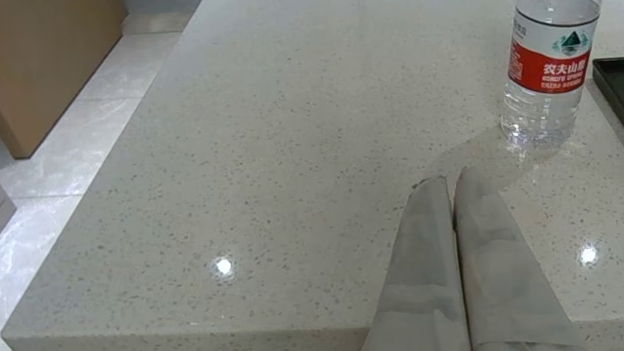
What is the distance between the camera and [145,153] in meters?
0.536

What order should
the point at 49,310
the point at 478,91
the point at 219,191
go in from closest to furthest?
the point at 49,310 → the point at 219,191 → the point at 478,91

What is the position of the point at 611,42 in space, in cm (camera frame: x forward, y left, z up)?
(60.3, -33.6, 15.2)

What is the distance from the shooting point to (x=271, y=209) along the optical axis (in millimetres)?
454

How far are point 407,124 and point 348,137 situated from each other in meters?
0.057

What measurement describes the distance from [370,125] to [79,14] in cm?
267.0

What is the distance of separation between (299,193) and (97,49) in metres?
2.817

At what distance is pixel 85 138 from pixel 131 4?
4.848 feet

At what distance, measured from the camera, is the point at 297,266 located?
401 mm

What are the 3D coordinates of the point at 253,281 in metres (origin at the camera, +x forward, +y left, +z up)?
(0.397, 0.041, -0.075)

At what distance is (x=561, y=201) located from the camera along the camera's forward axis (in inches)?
16.37

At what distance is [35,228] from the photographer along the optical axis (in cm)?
195.7

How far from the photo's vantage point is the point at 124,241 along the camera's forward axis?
0.449 metres

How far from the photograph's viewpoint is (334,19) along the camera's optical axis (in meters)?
0.732

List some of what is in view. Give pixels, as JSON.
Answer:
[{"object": "water bottle", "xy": [550, 37]}]

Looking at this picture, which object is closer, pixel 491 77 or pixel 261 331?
pixel 261 331

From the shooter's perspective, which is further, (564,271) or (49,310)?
(49,310)

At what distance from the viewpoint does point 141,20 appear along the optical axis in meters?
3.435
